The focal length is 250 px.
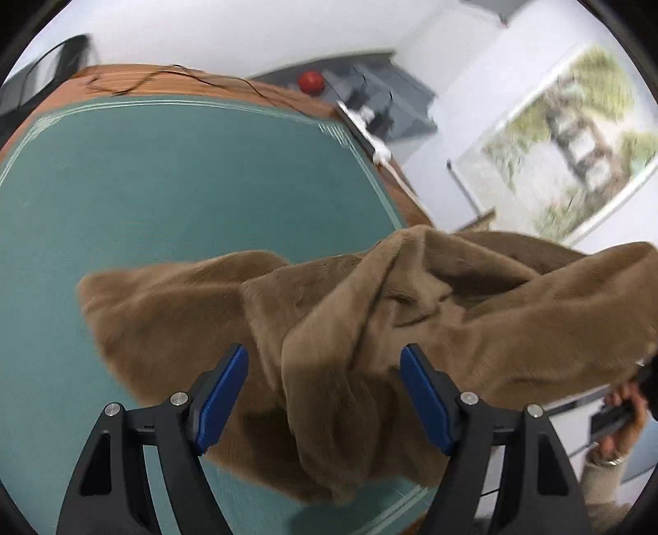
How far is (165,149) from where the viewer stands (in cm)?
28.5

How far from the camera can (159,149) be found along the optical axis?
0.916 feet

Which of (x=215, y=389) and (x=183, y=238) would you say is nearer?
(x=215, y=389)

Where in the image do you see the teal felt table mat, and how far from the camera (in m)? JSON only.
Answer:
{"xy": [164, 185], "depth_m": 0.262}

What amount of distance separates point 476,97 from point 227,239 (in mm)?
1649

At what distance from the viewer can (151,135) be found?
0.282 metres

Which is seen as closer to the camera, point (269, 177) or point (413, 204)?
point (269, 177)

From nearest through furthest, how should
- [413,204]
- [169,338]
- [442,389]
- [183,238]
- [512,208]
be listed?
[442,389] → [169,338] → [183,238] → [413,204] → [512,208]

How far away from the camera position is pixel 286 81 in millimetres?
1554

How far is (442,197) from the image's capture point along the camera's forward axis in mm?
1337

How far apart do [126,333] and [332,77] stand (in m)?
2.173

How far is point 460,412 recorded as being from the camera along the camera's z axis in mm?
65

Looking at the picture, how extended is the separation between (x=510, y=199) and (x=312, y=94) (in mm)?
1580

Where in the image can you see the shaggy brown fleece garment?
(329, 329)

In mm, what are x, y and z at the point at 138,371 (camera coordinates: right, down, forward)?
(-147, 71, 152)

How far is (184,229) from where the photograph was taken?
254 mm

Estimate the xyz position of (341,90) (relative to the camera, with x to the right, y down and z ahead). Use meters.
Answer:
(0.130, -1.394, 1.466)

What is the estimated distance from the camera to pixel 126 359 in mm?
149

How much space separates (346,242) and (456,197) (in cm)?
122.4
